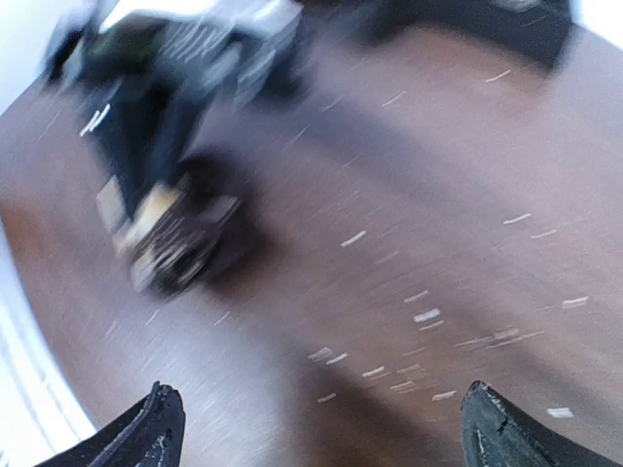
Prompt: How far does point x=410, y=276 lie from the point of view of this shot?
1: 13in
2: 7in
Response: 2

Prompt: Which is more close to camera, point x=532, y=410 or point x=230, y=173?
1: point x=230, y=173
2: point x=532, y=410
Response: 2

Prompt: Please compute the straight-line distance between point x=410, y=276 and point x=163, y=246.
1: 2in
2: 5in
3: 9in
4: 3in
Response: 2

